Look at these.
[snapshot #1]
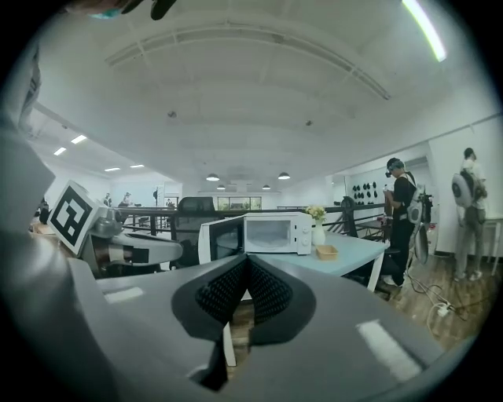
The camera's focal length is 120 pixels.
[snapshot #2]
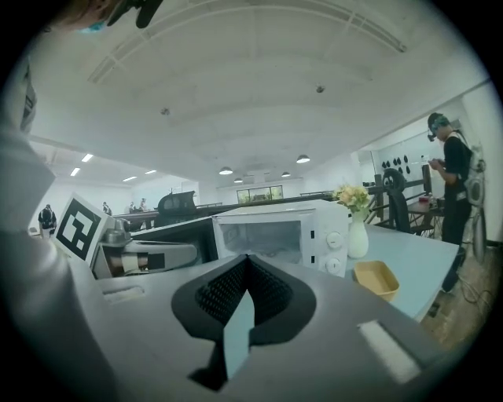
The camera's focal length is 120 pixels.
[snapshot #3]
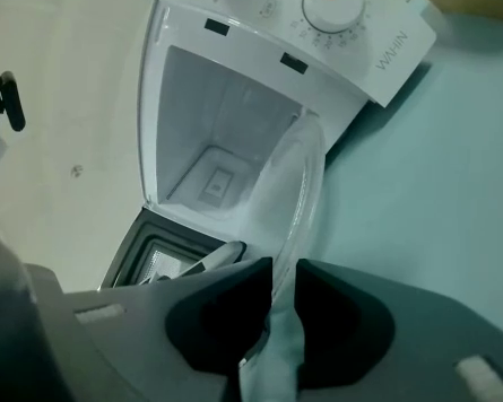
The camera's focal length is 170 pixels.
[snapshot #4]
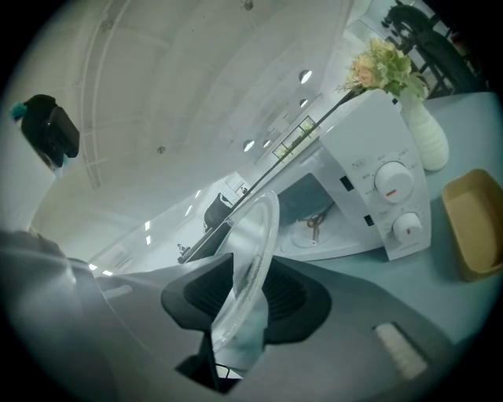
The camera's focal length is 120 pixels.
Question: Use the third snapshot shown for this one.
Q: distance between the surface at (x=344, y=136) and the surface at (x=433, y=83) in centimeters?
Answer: 12.0 centimeters

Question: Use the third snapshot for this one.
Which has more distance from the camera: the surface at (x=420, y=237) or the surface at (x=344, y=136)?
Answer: The surface at (x=344, y=136)

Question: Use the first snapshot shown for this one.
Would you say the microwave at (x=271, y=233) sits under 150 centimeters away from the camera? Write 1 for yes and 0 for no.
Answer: 1

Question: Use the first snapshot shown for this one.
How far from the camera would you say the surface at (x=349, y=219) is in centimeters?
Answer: 91.3 centimeters

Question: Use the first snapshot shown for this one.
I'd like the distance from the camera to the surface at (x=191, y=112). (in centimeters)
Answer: 209.0 centimeters

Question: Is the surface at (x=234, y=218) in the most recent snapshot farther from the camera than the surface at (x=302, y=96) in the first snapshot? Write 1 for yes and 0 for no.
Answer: 0

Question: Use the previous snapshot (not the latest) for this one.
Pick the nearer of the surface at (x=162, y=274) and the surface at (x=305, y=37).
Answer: The surface at (x=305, y=37)

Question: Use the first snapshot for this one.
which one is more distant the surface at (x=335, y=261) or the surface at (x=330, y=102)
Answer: The surface at (x=330, y=102)

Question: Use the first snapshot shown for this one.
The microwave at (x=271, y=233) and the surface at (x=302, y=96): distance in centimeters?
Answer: 299.5 centimeters

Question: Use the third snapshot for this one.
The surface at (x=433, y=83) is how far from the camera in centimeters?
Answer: 6.6 centimeters

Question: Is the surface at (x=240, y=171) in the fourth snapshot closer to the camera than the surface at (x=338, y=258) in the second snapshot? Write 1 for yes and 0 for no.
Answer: 0

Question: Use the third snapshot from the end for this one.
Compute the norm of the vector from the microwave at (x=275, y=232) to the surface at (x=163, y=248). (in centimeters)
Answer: 54.5 centimeters

